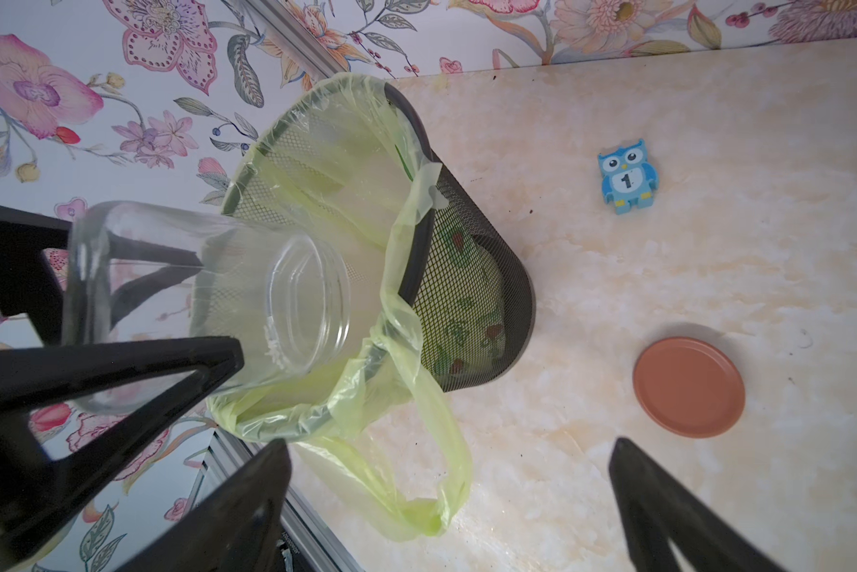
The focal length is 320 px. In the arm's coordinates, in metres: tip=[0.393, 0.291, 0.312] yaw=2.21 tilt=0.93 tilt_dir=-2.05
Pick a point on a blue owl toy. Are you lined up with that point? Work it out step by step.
Blue owl toy: at (631, 180)
Going straight down, the gripper lands at: (593, 420)
Offset right in the picture ≈ 0.072 m
Offset up in the picture ≈ 0.231 m
Picture right, in the arm's axes = (cos(yaw), sin(yaw)) = (cos(2.21), sin(2.21)) = (-0.597, 0.803)
Picture up, in the arm's axes = (-sin(yaw), cos(yaw)) = (-0.803, -0.597)
Move = offset right × picture right + offset up × picture up = 0.072 × (-0.597, 0.803) + 0.231 × (-0.803, -0.597) = (-0.228, -0.080) m
Goal = tip + move = (0.393, 0.291) + (-0.228, -0.080) = (0.165, 0.211) m
Length of the move = √((-0.228)² + (-0.080)²) = 0.242 m
Lined up (within 0.02 m)? 0.242 ≥ 0.02, so no
